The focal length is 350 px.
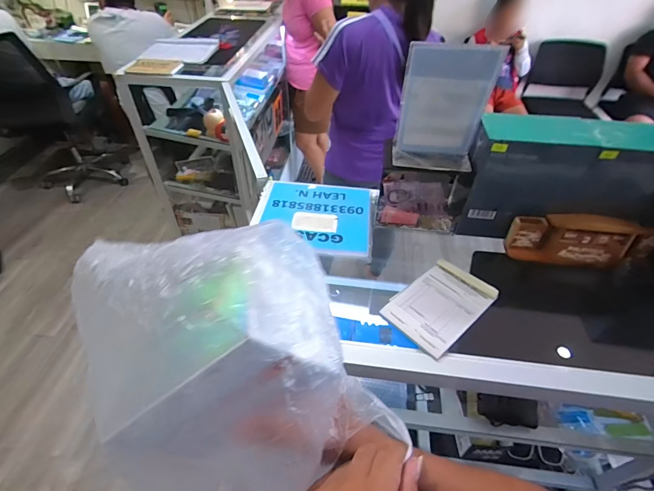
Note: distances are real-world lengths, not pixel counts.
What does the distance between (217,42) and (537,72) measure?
203.3 cm

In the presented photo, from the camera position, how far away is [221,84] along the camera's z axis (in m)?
1.112

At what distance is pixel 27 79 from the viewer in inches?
71.33

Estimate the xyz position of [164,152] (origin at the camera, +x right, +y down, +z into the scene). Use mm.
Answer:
(-1153, -660, 2520)

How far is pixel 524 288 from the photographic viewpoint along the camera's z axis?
0.719 meters

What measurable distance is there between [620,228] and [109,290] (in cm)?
70.4

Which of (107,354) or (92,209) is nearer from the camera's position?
(107,354)

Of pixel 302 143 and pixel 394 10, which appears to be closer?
pixel 394 10

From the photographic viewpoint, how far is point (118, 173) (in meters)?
2.461

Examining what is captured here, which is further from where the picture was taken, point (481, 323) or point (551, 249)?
point (481, 323)

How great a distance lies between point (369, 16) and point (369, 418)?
96.9 cm

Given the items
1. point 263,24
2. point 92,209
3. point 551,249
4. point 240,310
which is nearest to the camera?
point 240,310

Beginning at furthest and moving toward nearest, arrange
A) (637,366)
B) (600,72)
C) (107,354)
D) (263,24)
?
(600,72), (263,24), (637,366), (107,354)

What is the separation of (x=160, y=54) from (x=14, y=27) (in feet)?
3.226

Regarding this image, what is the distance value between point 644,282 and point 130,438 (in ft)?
2.438

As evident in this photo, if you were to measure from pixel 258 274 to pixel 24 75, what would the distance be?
2.340 m

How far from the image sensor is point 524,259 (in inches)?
24.88

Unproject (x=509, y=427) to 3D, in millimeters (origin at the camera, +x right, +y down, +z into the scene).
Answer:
(335, 333, 650)

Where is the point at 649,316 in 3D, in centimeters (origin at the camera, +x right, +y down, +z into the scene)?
(57.9, 12.7, 63.8)

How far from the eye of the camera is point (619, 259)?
58.0 cm

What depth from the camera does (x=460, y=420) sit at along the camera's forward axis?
26.43 inches

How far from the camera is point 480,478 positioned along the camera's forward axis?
349 mm

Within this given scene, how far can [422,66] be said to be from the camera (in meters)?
0.483
